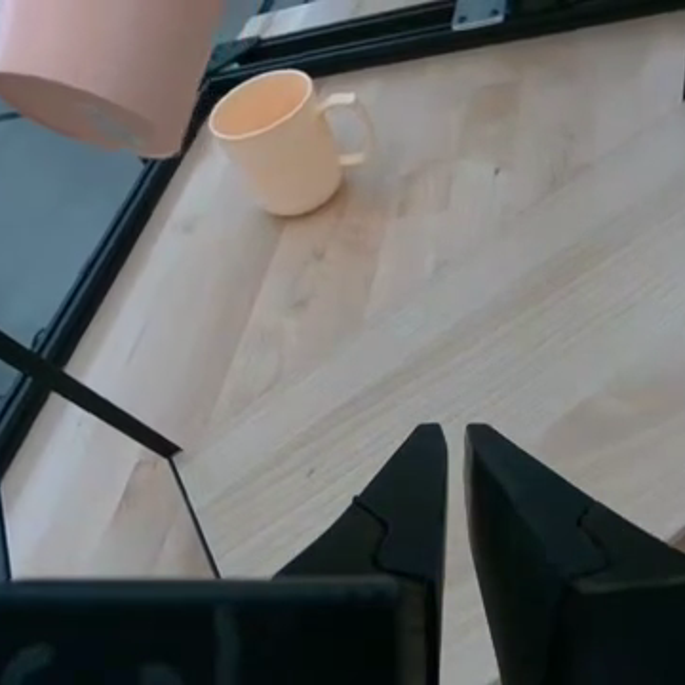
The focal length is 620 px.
To center the orange handled mug at 284,137 on the tool axis, the gripper moves 0.10 metres left and 0.05 metres up.
Counting only the direction the gripper points, the orange handled mug at 284,137 is ahead of the jaw tips by 0.38 metres.
